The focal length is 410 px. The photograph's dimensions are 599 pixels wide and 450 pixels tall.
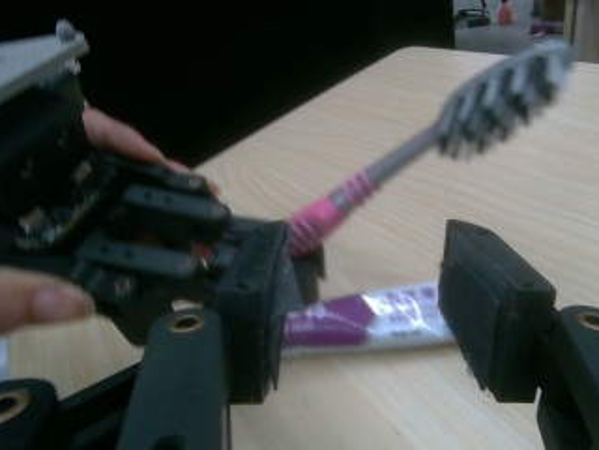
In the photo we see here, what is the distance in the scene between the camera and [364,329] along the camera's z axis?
9.09 inches

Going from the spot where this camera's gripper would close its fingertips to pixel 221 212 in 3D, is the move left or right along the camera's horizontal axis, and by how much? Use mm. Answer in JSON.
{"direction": "left", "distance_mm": 49}

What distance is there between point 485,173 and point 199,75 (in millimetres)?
1053

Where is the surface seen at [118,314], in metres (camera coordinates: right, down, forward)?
(-0.063, 0.031, 0.147)

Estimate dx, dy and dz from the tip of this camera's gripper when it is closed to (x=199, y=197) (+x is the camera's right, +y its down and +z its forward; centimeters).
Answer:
(-6.1, -1.8, 6.9)

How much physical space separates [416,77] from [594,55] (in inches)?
55.74

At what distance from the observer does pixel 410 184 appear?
346mm

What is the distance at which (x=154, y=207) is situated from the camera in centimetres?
17.5

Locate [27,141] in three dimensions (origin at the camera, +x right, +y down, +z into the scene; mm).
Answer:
(-96, -30, 151)

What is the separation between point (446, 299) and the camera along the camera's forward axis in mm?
91

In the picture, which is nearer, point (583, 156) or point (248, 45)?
point (583, 156)

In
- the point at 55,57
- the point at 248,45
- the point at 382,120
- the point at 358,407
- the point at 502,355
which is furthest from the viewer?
the point at 248,45

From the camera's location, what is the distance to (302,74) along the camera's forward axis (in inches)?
54.51

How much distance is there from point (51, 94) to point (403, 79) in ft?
1.436

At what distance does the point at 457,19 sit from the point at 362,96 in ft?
7.417

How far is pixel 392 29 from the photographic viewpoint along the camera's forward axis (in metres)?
1.375

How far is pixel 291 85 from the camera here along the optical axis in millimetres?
1378

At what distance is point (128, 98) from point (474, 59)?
925mm

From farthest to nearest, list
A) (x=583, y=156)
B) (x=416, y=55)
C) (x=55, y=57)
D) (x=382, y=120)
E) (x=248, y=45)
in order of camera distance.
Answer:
(x=248, y=45) > (x=416, y=55) > (x=382, y=120) > (x=583, y=156) > (x=55, y=57)

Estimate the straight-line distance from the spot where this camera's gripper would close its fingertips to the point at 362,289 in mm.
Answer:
172

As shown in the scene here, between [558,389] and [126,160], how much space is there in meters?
0.184

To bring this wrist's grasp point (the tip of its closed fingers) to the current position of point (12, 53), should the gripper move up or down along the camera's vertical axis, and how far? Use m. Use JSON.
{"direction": "up", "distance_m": 0.070}

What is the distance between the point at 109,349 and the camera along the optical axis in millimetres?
319

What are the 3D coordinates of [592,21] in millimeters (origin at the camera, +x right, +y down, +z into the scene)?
(1029, -715, 1343)

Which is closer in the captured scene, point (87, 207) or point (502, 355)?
point (502, 355)

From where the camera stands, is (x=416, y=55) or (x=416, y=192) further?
(x=416, y=55)

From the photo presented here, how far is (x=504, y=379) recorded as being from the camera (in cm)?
7.0
